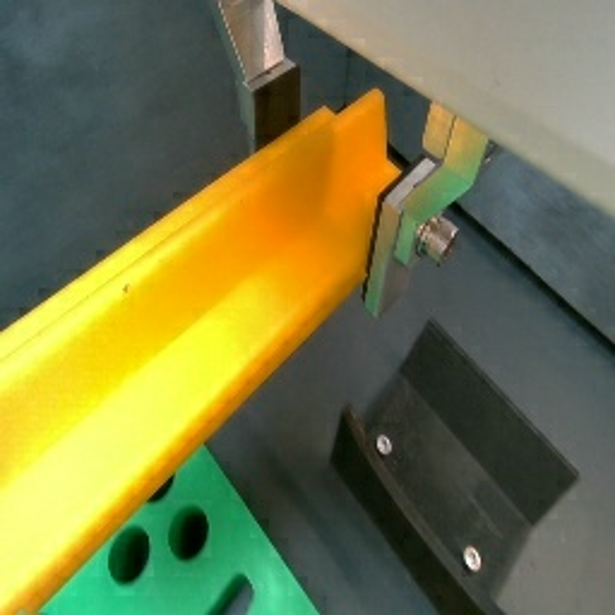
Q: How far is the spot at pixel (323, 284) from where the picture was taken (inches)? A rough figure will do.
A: 5 inches
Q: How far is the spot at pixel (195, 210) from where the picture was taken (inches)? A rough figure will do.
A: 4 inches
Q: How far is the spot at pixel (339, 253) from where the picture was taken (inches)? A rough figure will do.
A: 5 inches
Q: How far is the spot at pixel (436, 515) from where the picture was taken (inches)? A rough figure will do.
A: 10 inches
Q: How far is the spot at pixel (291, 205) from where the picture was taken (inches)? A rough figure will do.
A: 5 inches
